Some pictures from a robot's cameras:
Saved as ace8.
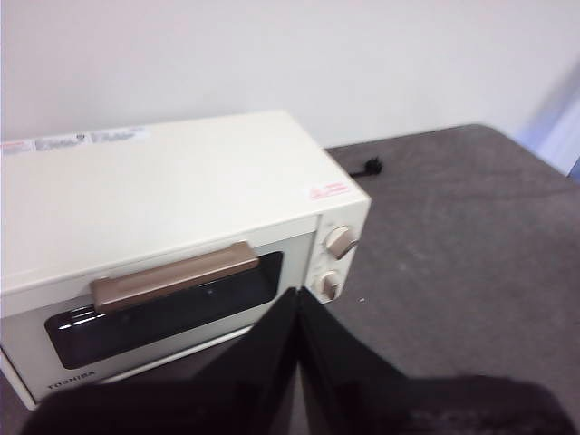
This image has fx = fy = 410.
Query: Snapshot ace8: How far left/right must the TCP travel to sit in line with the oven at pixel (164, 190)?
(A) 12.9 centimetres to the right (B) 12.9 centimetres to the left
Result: B
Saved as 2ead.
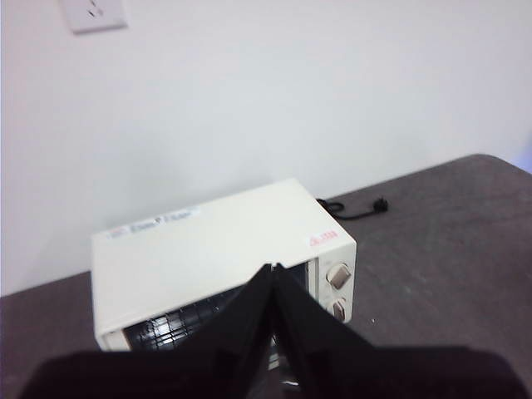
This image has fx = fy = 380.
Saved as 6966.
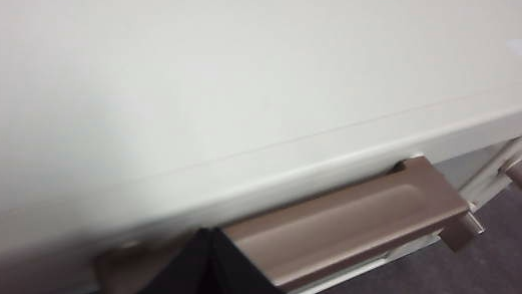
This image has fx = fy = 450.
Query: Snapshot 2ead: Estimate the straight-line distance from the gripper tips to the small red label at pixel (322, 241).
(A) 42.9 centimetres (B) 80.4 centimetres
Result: A
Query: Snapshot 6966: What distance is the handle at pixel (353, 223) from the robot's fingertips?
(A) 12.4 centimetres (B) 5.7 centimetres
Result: B
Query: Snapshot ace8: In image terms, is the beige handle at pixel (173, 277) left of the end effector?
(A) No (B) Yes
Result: B
